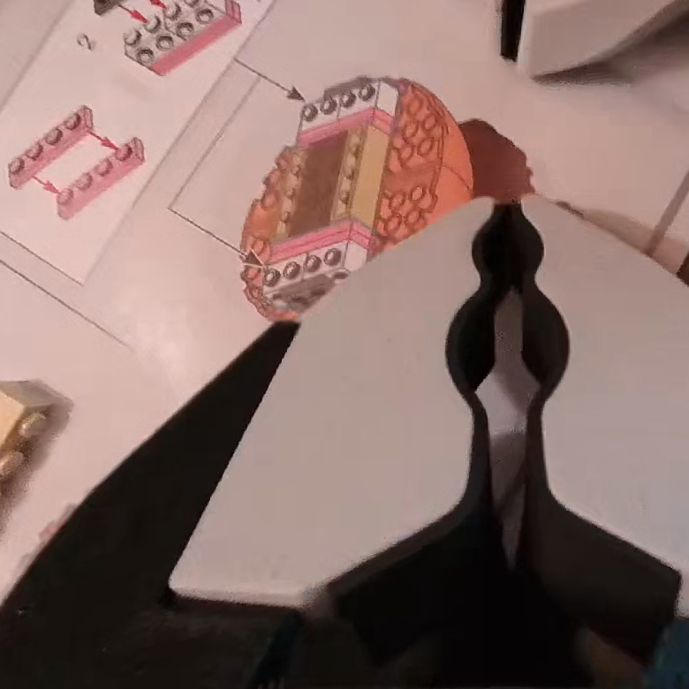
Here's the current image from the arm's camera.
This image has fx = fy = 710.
Which object lies further away from the lens, the spot at pixel x=88, y=427 or the spot at pixel x=556, y=75?
A: the spot at pixel x=88, y=427 B: the spot at pixel x=556, y=75
A: the spot at pixel x=88, y=427
The spot at pixel x=598, y=45 vs the open white paper instruction booklet at x=176, y=334, which is nearer the lens?
A: the spot at pixel x=598, y=45 B: the open white paper instruction booklet at x=176, y=334
A: the spot at pixel x=598, y=45
What distance is the spot at pixel x=506, y=673 from the camera at?
A: 3.1 inches B: 5.4 inches
B: 5.4 inches
How far does the camera sit from the spot at pixel x=301, y=306?
A: 12.9 inches B: 5.9 inches C: 28.4 inches D: 62.5 inches
B: 5.9 inches
Am I right that the spot at pixel x=533, y=290 is closer to the camera than the spot at pixel x=475, y=636, or not?
A: Yes B: No
A: Yes
